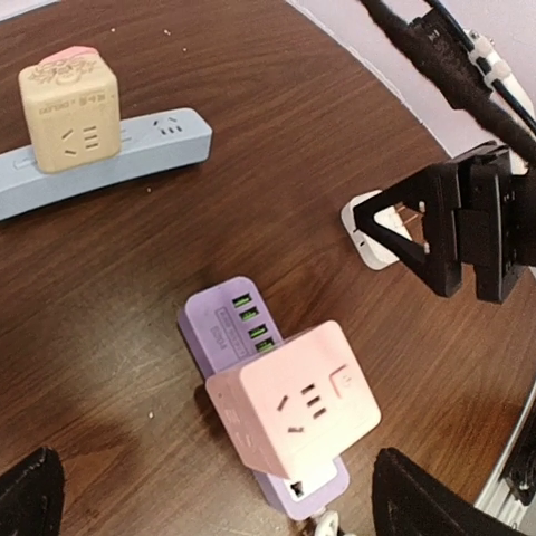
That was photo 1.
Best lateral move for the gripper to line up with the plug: left.
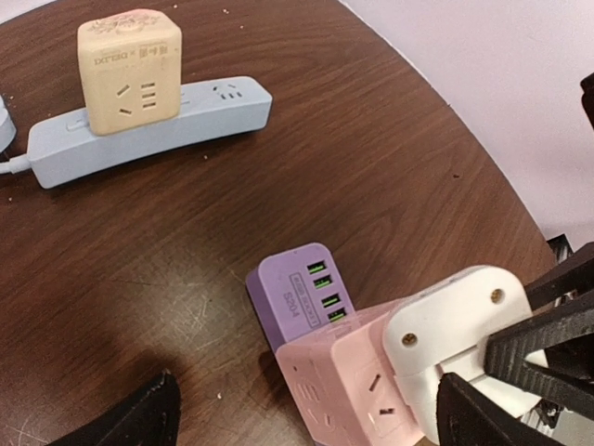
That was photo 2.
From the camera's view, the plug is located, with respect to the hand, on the left.
